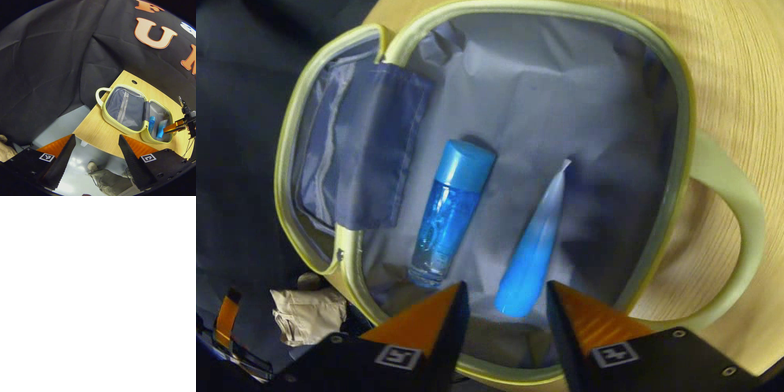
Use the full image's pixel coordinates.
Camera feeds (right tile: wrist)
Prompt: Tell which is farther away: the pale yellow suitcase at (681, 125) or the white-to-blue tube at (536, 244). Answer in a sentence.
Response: The white-to-blue tube is further away.

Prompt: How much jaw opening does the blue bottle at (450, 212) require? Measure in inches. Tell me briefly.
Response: About 1.4 inches across.

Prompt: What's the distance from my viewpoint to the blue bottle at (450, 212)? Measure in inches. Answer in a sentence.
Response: The camera is 7.1 inches from the blue bottle at (450, 212).

